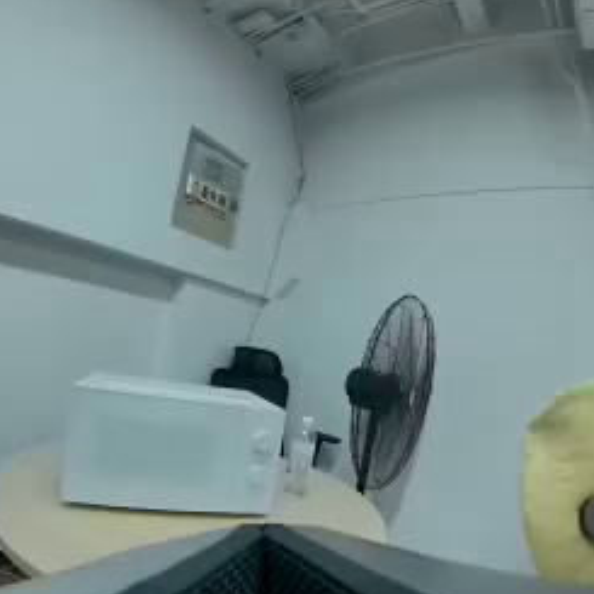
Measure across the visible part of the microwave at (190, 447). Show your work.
Real span: about 44.9 cm
Edges: (67, 436), (277, 455)
Span in pixels = sqrt((277 - 67)^2 + (455 - 436)^2) = 211 px
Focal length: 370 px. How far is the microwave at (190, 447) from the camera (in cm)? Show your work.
Depth = focal length * real span / span in pixels = 370 * 44.9 / 211 = 78.7 cm
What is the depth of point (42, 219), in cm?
126.7
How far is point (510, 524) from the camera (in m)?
1.40
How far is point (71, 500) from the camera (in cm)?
69.1
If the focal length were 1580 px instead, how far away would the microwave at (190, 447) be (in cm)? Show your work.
Depth = focal length * real span / span in pixels = 1580 * 44.9 / 211 = 336.2 cm
